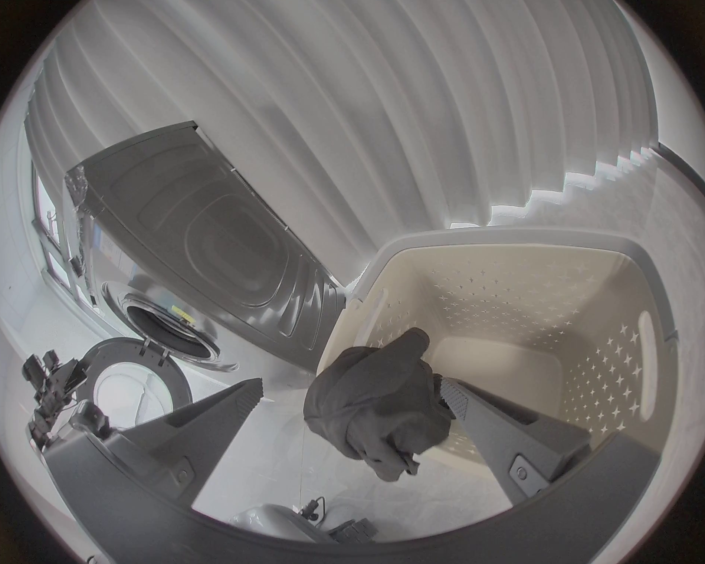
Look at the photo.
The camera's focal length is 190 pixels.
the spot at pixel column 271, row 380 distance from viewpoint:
55 cm.
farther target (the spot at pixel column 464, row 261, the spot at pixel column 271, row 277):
The spot at pixel column 271, row 277.
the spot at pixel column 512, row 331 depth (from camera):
33 cm.
